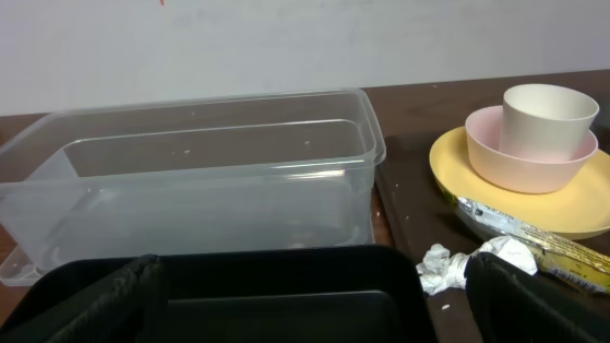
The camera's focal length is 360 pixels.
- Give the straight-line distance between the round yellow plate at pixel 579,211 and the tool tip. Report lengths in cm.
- My estimate: 33.2 cm.
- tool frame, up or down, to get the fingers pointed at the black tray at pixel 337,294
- For pointing at the black tray at pixel 337,294, the required vertical shift in the end effector's frame is down.
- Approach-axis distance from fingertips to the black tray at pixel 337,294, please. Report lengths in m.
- Estimated 0.121 m.
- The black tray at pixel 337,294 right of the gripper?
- Yes.
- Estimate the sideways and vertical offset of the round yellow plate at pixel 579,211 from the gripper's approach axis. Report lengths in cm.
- You'd move 24.2 cm to the right and 12.1 cm down.
